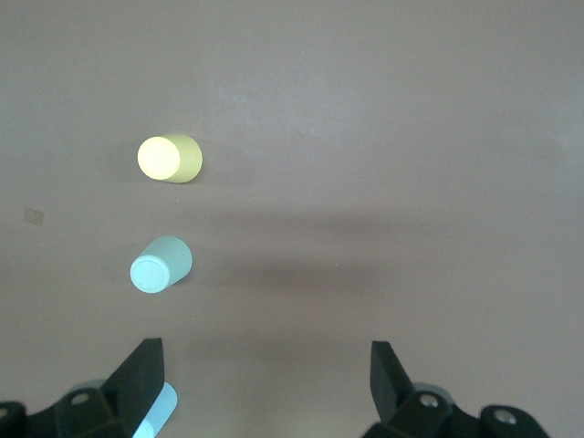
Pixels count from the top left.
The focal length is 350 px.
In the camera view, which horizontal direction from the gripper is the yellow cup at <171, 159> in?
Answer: left
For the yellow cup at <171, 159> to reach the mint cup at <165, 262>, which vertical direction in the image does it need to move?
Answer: down
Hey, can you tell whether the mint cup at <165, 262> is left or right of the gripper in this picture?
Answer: left
